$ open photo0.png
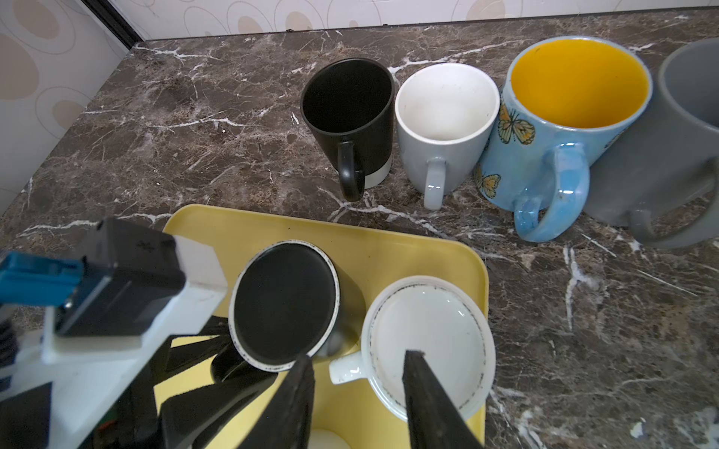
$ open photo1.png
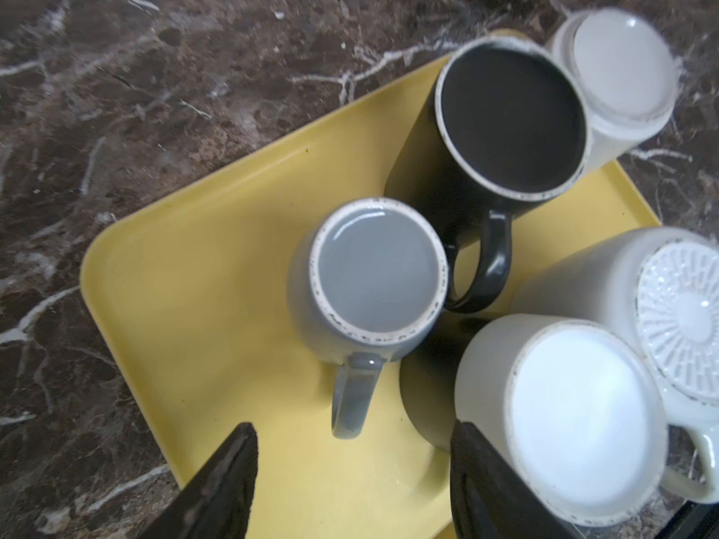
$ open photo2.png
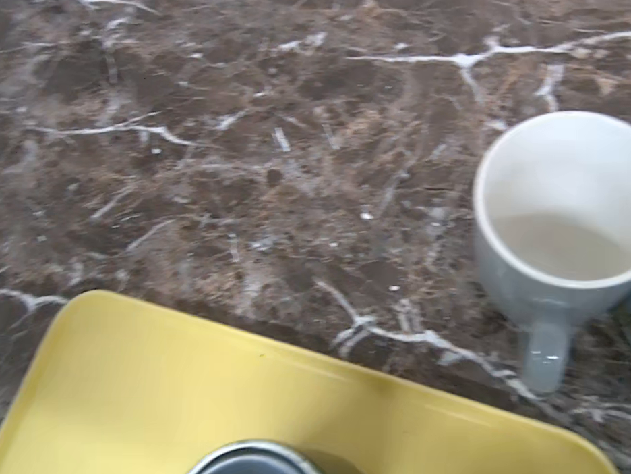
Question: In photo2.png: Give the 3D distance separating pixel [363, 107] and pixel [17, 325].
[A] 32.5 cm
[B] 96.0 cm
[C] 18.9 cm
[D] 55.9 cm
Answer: [A]

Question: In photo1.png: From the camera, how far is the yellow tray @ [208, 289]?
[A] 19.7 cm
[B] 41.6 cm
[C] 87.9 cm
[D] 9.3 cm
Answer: [A]

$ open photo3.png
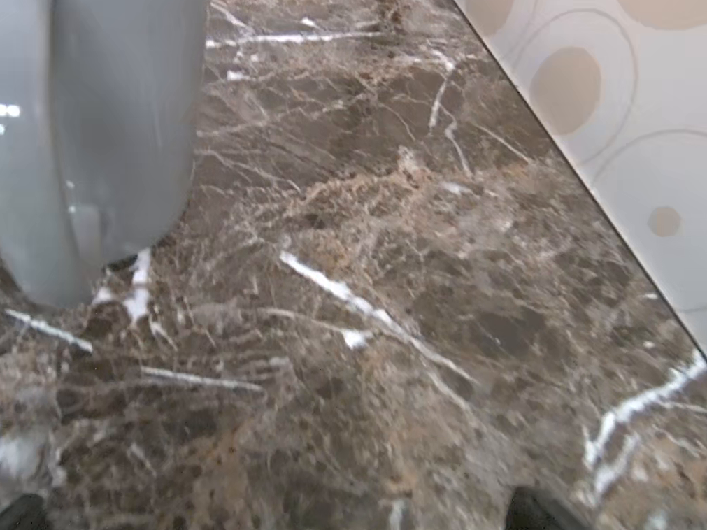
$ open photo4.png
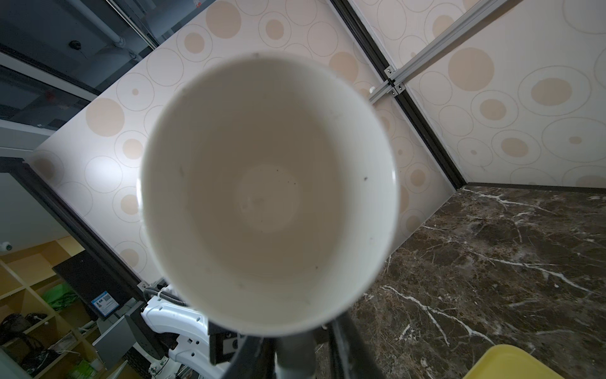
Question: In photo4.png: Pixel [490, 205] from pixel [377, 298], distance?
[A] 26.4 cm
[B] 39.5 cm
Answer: [B]

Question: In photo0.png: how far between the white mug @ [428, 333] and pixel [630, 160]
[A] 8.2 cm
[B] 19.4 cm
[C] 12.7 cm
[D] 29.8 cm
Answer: [B]

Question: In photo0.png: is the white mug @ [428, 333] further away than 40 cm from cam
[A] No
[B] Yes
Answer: [A]

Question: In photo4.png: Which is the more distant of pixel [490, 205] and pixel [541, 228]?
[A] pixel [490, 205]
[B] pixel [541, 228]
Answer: [A]

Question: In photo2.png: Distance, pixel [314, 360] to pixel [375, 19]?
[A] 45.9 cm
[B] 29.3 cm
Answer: [B]

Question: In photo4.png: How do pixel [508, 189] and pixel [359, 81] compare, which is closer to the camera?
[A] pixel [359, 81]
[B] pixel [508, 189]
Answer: [B]

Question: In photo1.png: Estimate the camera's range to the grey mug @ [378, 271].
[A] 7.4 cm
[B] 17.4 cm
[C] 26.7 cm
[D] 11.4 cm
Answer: [D]

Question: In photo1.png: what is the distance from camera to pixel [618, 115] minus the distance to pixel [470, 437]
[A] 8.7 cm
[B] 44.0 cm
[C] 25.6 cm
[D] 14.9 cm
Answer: [A]

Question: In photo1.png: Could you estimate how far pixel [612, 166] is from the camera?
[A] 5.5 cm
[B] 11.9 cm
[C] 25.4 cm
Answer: [C]

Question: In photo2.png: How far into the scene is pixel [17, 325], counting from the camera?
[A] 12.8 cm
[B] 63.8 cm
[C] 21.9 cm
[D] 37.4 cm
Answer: [D]

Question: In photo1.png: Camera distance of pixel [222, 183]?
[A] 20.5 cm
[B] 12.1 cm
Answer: [A]

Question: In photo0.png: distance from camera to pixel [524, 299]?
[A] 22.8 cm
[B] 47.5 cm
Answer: [A]

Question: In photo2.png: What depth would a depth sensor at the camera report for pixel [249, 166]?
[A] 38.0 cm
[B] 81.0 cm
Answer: [A]

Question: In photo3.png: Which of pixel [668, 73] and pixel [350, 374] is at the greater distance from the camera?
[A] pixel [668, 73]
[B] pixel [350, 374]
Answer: [A]

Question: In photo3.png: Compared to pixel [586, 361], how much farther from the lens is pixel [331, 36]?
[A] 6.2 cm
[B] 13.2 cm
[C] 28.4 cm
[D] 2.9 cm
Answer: [A]

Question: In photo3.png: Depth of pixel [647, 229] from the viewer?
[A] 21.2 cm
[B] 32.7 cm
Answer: [B]

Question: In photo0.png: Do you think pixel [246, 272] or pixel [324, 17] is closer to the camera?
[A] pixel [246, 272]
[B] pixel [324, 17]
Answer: [A]

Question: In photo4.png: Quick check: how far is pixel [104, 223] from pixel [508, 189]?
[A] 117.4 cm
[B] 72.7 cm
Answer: [A]

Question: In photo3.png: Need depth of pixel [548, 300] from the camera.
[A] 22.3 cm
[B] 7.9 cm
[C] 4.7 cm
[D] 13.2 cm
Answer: [A]

